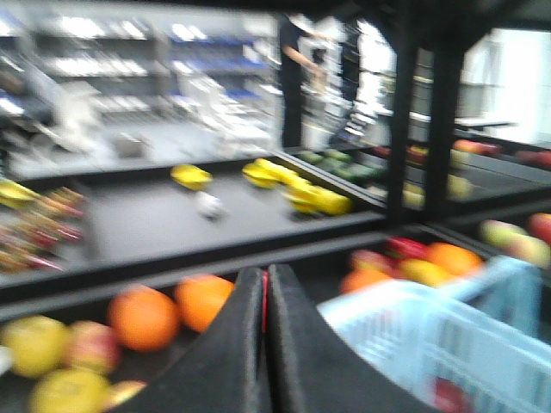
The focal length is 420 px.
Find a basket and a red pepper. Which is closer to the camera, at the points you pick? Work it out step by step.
Basket: at (419, 335), depth ≈ 58.4 cm
Red pepper: at (402, 249), depth ≈ 92.0 cm
Depths: 58.4 < 92.0
Answer: basket
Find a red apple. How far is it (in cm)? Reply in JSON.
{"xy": [92, 350], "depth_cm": 60.9}
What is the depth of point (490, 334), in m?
0.500
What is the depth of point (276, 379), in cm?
8.2
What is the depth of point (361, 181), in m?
1.538
